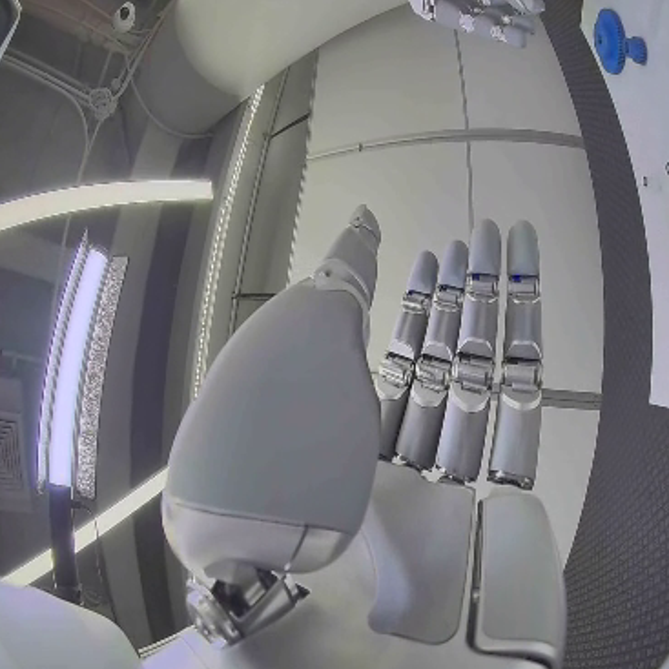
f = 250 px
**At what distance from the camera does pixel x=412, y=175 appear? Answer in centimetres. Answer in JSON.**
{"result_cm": 93.9}

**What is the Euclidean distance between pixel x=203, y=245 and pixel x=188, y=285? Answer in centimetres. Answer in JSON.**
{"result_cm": 25.6}

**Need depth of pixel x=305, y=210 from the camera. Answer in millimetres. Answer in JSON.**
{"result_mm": 1249}

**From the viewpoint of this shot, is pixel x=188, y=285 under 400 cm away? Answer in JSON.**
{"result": true}

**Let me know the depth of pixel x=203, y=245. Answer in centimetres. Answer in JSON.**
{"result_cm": 150.2}

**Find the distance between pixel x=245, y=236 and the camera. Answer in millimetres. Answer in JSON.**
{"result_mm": 1934}

